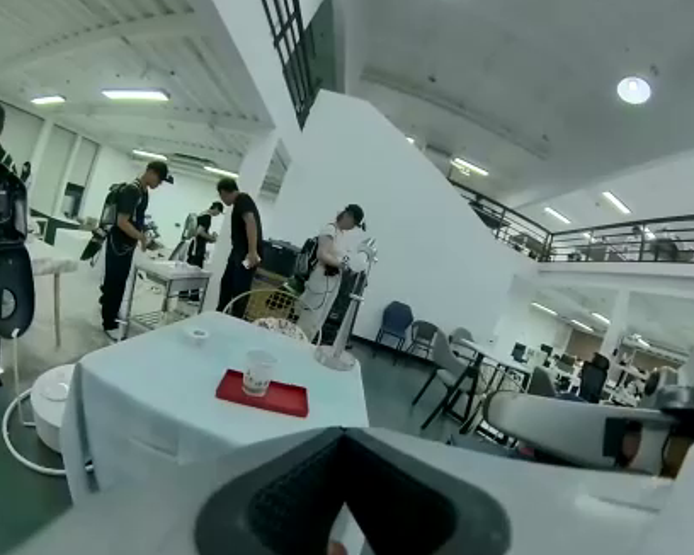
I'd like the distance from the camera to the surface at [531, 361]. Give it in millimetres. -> 1865mm.
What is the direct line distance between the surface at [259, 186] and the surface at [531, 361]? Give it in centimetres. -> 328.1cm.
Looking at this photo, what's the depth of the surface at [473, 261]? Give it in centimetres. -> 365.7cm.
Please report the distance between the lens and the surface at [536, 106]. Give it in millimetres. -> 3643mm.
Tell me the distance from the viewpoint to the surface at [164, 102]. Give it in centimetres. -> 291.6cm.
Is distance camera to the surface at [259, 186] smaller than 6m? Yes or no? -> Yes.
